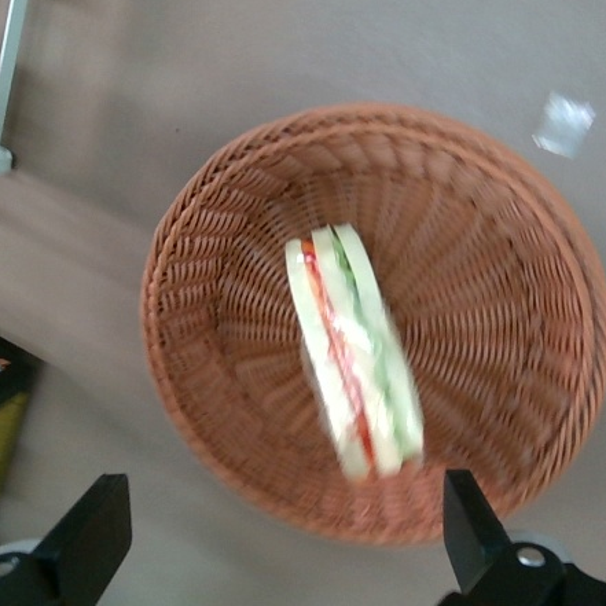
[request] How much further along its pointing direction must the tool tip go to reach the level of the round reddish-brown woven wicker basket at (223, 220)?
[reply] 7.8 inches.
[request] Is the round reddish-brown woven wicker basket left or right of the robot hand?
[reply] Left.
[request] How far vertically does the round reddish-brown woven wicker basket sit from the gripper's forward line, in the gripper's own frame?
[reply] Up: 2.4 inches.
